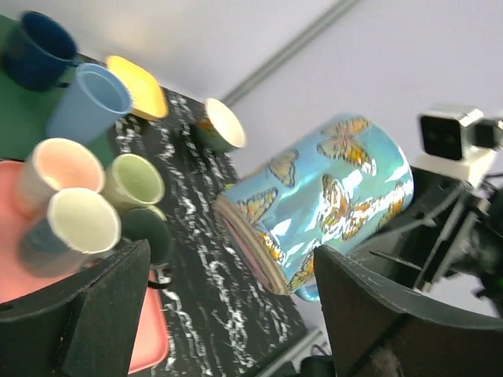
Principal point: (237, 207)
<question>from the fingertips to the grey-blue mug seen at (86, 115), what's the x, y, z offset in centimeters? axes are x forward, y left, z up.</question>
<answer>(32.3, 21.5, 15.1)</answer>
